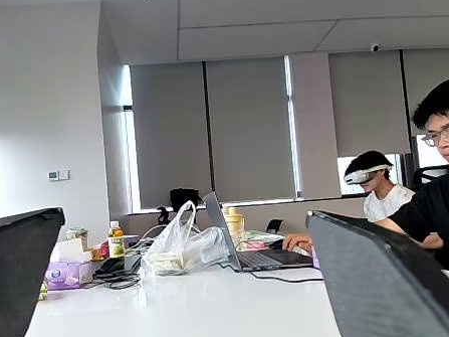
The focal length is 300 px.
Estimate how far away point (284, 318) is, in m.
0.477
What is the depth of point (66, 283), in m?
0.828
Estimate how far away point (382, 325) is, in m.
0.061
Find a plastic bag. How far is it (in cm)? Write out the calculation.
Pixel: (179, 250)
Endpoints: (163, 230), (205, 265)
Size in the image = √((205 - 163)² + (265 - 230)²) = 55 px
Physical size ≈ 16.9 cm
Depth = focal length · physical size / size in the image = 300 · 16.9 / 55 = 92.2 cm
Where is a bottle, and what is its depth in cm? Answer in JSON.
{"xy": [115, 238], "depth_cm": 116.9}
